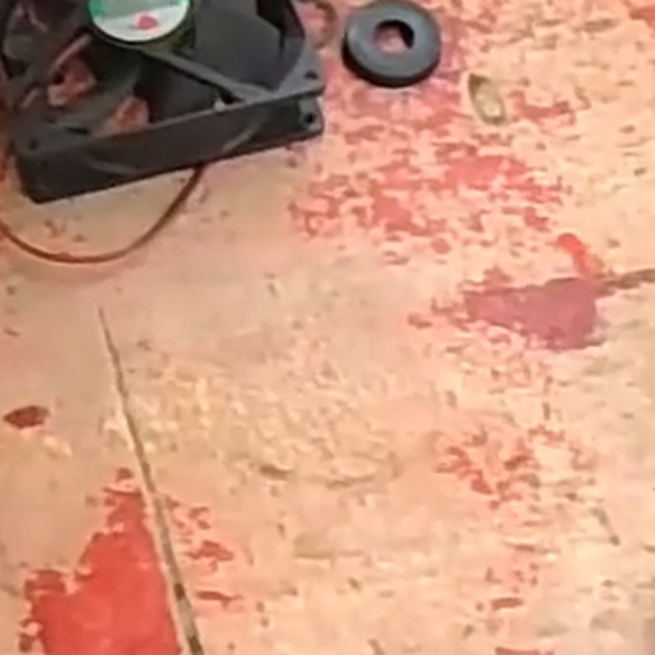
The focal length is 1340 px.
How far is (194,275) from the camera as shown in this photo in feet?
1.264

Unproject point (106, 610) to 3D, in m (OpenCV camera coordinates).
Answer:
(-0.056, 0.072, 0.340)

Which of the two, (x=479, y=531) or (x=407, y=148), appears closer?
(x=479, y=531)

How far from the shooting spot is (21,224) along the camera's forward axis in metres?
0.385

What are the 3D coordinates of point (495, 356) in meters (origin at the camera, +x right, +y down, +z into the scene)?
(0.047, 0.008, 0.379)

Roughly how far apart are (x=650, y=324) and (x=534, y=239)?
0.041 m

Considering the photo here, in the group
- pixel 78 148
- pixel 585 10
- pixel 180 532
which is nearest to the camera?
pixel 180 532

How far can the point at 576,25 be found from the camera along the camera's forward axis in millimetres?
433

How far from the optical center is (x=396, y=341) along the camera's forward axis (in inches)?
14.91

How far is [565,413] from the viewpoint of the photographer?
0.372 m

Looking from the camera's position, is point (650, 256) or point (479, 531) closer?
point (479, 531)

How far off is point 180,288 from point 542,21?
0.150 metres

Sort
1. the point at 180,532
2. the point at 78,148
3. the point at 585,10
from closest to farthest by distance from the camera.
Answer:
the point at 180,532 → the point at 78,148 → the point at 585,10

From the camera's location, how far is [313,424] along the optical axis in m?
0.365

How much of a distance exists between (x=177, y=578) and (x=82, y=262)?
9.7cm

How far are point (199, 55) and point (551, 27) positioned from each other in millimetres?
115

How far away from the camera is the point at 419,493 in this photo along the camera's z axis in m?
0.359

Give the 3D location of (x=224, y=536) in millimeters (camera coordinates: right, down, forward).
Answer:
(-27, 55, 351)

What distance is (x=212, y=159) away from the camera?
0.400m

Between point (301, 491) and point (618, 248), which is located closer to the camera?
point (301, 491)

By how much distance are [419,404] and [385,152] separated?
0.274 feet

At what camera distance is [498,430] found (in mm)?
369

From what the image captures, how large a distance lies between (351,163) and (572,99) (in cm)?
7.4
